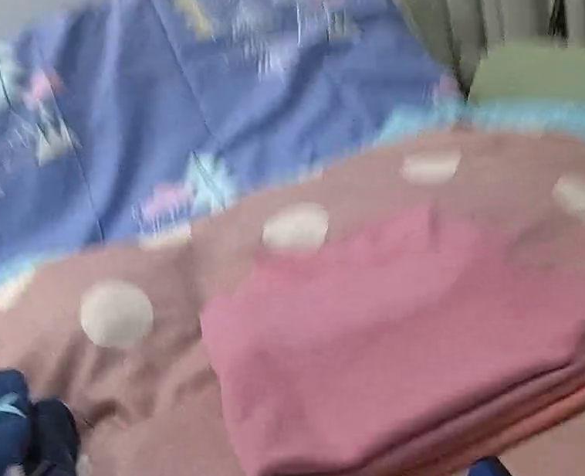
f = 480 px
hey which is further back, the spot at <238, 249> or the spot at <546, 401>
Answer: the spot at <238, 249>
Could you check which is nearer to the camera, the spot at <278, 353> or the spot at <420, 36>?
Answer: the spot at <278, 353>
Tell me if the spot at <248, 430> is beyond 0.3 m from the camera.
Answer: no
